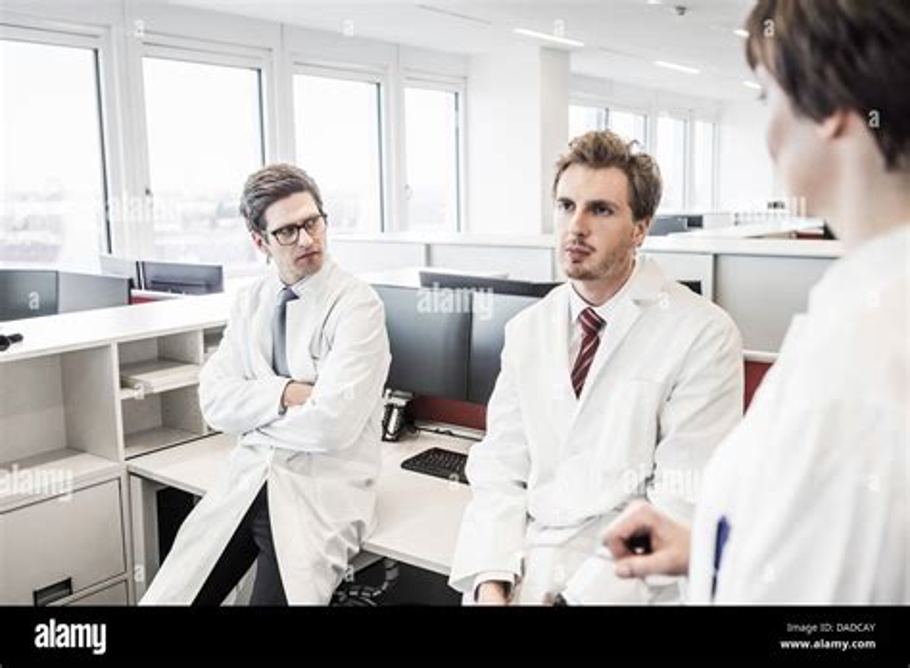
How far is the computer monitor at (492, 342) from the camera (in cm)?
180.2
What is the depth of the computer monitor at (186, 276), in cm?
266.0
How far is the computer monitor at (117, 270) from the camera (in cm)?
292.4
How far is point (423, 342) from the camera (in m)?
1.897
